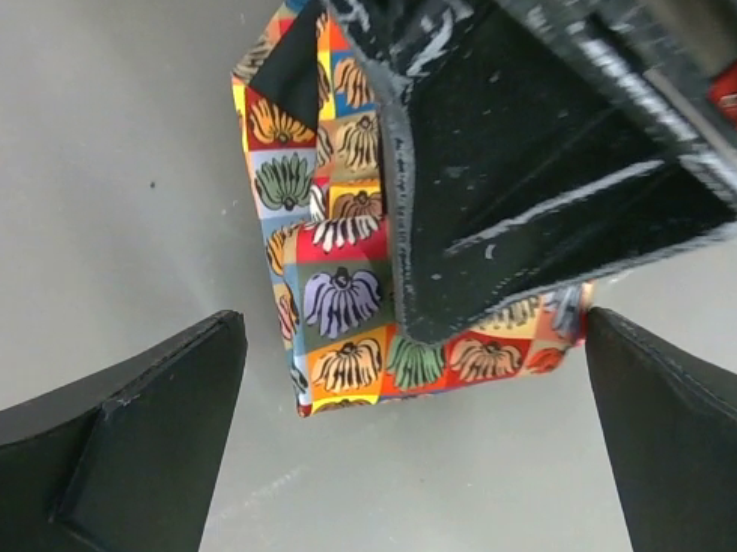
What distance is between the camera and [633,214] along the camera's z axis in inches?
4.13

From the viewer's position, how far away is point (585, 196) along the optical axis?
10.2cm

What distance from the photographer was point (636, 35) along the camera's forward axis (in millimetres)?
69

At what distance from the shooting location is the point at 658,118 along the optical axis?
7.6 cm

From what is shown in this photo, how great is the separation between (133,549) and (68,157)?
0.444 feet

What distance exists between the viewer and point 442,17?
0.069 m

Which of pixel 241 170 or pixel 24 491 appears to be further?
pixel 241 170

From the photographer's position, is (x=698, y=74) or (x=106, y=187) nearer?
(x=698, y=74)

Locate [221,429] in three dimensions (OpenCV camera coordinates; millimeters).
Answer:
(-33, 35, 138)

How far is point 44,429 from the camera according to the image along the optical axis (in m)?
0.080

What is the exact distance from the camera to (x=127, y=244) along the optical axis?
0.633ft

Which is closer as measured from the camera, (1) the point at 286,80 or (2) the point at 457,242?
(2) the point at 457,242

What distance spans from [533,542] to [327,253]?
0.141 metres

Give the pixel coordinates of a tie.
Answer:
(342,295)

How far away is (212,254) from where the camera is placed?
19.4 centimetres

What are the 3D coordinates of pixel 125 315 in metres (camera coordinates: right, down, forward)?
(-0.078, 0.012, 0.195)

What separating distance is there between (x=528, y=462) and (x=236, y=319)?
117 mm

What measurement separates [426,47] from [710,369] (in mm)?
75
